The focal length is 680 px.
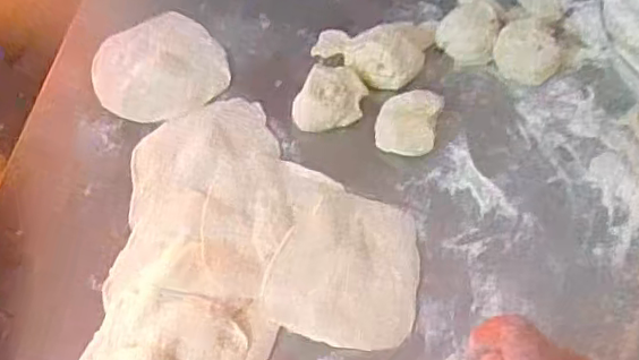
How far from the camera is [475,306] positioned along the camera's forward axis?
470 mm

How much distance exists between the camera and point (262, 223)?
493 millimetres

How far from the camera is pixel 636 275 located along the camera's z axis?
473 millimetres

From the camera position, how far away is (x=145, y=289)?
471mm

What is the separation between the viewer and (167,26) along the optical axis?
593mm

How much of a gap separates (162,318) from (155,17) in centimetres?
28.3

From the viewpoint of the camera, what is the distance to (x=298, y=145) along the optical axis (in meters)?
0.54

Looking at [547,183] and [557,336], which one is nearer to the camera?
[557,336]

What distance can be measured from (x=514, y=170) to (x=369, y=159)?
0.365 ft

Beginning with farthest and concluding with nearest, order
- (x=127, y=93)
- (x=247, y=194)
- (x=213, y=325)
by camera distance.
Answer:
(x=127, y=93) → (x=247, y=194) → (x=213, y=325)

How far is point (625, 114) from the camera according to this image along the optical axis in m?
0.54

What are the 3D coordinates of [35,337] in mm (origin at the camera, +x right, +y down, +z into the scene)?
(-197, 110, 470)

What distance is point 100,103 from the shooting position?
0.56 meters

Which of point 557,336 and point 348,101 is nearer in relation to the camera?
point 557,336

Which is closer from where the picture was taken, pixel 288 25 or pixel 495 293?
pixel 495 293

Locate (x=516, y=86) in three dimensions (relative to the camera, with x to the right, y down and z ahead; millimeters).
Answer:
(161, -77, 556)

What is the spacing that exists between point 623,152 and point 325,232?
23.7 centimetres

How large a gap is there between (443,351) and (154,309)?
0.20 metres

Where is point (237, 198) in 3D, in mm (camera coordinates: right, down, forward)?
(-61, 14, 505)

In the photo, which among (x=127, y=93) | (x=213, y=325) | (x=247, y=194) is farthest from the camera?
(x=127, y=93)

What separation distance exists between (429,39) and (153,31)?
0.24m

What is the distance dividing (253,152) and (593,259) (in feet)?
0.86

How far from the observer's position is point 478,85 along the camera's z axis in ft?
1.84
